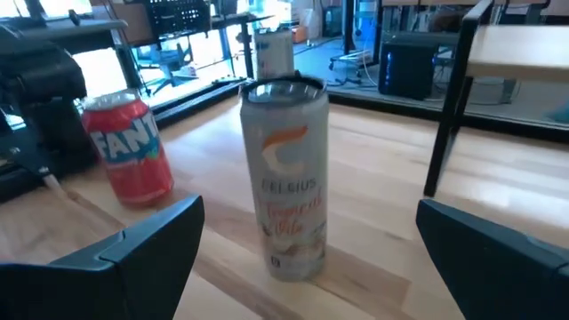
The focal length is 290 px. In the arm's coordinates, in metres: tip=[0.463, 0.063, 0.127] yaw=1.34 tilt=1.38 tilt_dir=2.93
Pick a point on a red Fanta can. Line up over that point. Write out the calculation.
Red Fanta can: pixel (129, 146)
Going straight down, the gripper lands: below the picture
Gap right in the picture: about -0.179 m
Gap up in the picture: about 0.171 m
Picture right, in the arm's axes = (cos(yaw), sin(yaw)) = (cos(1.34), sin(1.34)) = (0.229, 0.973)
Picture up, in the arm's axes = (-sin(yaw), cos(yaw)) = (-0.973, 0.229)
Move = gap right * picture right + gap up * picture up = -0.179 * (0.229, 0.973) + 0.171 * (-0.973, 0.229) = (-0.207, -0.135) m
Goal = tip + move = (0.463, 0.063) + (-0.207, -0.135) = (0.256, -0.072) m
Length of the move = sqrt((-0.207)^2 + (-0.135)^2) = 0.247 m
Already lined up (within 0.02 m)? 0.247 >= 0.02, so no
